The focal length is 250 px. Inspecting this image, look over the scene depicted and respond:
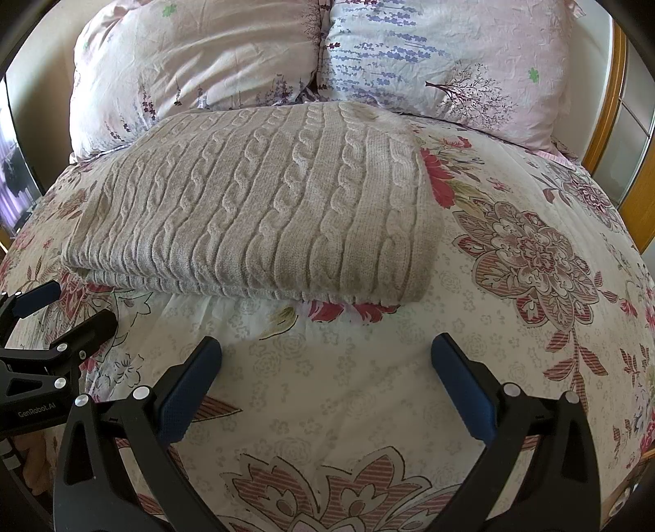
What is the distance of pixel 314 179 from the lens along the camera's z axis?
125 millimetres

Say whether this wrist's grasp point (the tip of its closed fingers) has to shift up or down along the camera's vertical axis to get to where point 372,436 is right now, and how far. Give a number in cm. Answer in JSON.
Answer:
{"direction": "down", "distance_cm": 3.3}

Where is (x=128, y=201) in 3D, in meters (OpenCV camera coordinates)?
(-0.132, -0.042, 0.125)

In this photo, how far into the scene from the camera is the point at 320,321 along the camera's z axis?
120 mm

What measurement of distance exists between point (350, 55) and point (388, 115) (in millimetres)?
168

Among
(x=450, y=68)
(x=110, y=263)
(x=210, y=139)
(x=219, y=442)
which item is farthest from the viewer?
(x=450, y=68)

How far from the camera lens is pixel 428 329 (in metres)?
0.114

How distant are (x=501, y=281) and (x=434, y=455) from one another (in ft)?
0.367

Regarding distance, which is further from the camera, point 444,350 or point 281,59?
point 281,59

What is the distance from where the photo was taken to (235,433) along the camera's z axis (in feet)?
0.277

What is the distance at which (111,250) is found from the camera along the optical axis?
4.24 inches

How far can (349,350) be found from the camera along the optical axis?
0.109 m

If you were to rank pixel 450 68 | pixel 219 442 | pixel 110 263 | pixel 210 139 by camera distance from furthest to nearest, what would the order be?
pixel 450 68 > pixel 210 139 > pixel 110 263 > pixel 219 442

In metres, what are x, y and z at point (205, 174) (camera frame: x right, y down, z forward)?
(-0.071, -0.053, 0.129)

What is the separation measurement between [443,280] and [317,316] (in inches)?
2.94

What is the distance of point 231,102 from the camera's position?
0.270m

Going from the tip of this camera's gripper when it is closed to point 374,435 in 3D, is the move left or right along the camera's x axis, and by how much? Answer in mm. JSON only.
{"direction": "right", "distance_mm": 18}

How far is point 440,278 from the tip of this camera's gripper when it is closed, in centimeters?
7.0

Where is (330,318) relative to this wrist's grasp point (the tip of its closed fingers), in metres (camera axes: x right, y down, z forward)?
(0.001, -0.011, -0.009)

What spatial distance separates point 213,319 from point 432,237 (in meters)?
0.110

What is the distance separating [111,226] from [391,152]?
18.3 cm

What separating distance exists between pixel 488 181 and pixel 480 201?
0.048 m

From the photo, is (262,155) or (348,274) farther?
(262,155)

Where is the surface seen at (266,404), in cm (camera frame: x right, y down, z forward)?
(-2.6, 5.9, 9.3)

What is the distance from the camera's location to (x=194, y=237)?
0.108m

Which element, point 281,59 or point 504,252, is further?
point 281,59

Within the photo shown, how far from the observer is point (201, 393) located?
8.1 centimetres
